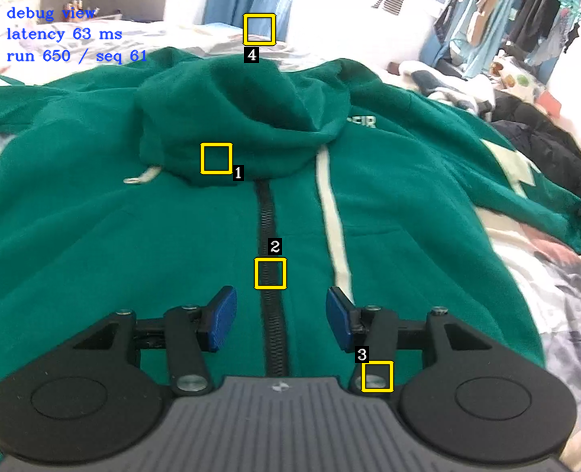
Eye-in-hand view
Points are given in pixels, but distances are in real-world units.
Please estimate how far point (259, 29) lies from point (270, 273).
146.9 cm
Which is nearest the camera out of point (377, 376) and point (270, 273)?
point (377, 376)
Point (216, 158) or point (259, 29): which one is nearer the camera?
point (216, 158)
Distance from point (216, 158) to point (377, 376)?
23.4 cm
